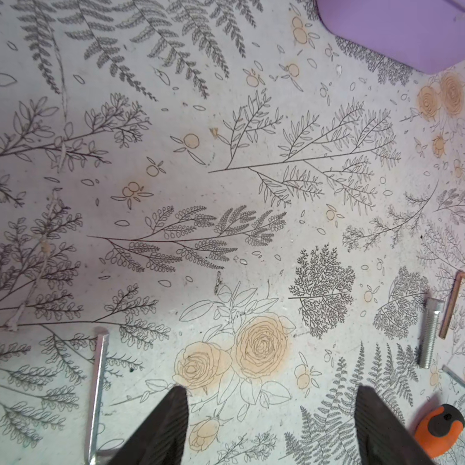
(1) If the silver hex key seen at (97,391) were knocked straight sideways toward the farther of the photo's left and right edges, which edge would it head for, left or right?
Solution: Right
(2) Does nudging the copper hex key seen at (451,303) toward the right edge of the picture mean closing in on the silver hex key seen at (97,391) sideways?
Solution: No
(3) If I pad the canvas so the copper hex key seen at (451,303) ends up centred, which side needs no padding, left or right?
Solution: Left
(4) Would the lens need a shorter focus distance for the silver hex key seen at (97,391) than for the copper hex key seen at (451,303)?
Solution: Yes
